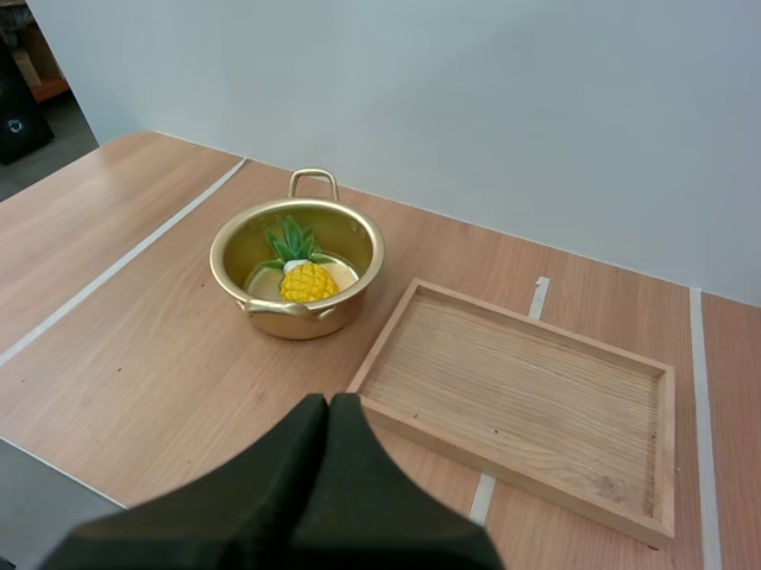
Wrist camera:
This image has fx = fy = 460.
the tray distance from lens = 40.5 cm
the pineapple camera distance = 43.2 cm
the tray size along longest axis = 26.0 cm
